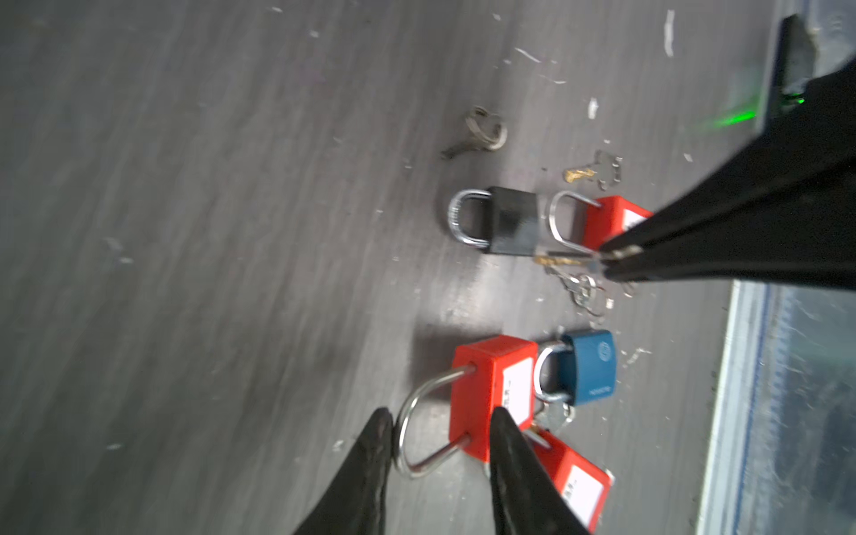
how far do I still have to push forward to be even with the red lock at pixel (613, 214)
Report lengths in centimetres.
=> 10 centimetres.
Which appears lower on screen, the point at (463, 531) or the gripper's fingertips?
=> The point at (463, 531).
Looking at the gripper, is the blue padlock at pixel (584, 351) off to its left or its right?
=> Right.
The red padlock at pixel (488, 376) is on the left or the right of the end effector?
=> Right.
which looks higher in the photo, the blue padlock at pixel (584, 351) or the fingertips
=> The blue padlock at pixel (584, 351).
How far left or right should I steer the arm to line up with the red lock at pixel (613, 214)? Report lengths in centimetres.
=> Right by 10 centimetres.
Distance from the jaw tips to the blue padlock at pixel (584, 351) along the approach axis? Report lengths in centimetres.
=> 7 centimetres.
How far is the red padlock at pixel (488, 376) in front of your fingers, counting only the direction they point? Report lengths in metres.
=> 0.02 metres.
